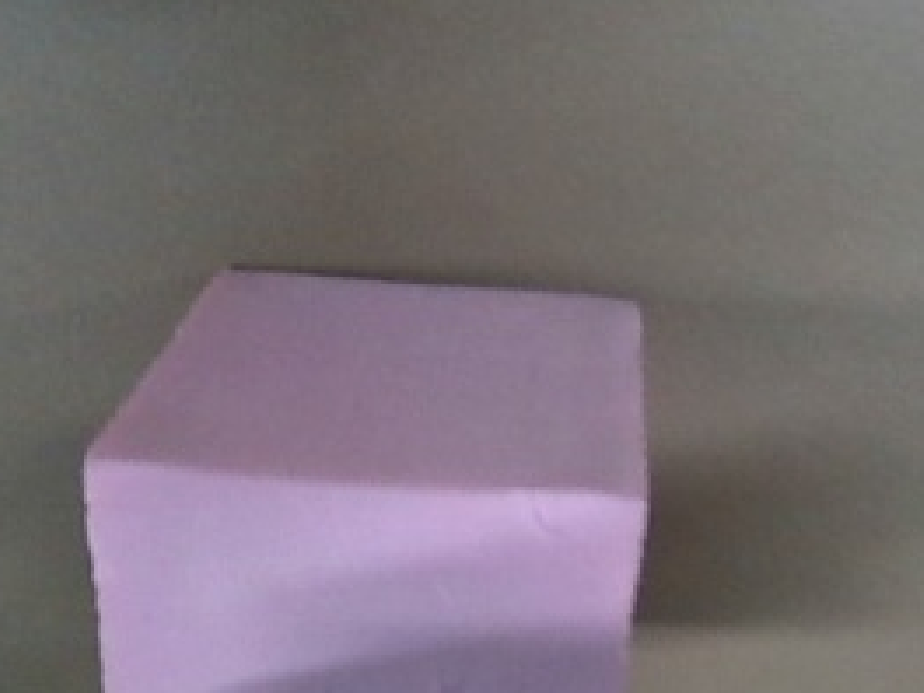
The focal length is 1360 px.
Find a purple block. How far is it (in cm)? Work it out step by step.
Location: (365, 505)
Edge pixels: (92, 552), (632, 600)
Size in the image = sqrt((632 - 92)^2 + (600 - 552)^2) = 542 px
True size: about 6.2 cm
Distance from the camera = focal length * true size / size in the image = 1360 * 6.2 / 542 = 15.6 cm
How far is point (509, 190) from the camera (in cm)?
19.5
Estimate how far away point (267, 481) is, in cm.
15.1
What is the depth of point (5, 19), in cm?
18.8
